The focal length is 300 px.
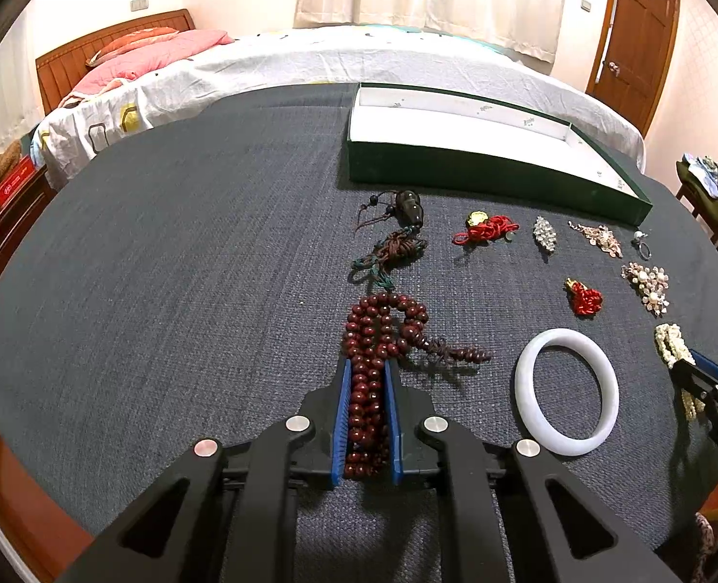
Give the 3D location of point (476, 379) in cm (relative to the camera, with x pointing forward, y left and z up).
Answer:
(12.8, -5.5, -4.1)

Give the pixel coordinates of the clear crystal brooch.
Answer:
[544,233]

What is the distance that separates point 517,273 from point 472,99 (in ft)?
0.982

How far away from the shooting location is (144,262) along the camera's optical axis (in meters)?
0.169

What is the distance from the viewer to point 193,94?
20.14 inches

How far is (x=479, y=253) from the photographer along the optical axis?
17.8cm

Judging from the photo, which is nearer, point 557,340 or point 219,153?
point 557,340

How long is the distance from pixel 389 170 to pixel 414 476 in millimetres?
199

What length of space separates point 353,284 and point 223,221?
0.110 m

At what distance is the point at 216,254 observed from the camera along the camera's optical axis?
17.3cm

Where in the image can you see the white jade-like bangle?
(566, 390)

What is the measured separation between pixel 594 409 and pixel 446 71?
621 mm

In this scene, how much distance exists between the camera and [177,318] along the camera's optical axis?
143mm

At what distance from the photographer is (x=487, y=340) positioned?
0.140 meters

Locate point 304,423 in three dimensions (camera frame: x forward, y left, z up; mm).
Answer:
(75, 15, -36)

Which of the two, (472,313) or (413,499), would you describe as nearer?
(413,499)

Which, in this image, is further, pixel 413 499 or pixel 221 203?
pixel 221 203

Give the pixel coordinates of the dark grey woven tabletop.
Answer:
[174, 271]

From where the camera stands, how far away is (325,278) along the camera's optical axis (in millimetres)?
163

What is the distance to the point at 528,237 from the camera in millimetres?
191

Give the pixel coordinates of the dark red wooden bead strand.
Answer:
(373, 349)
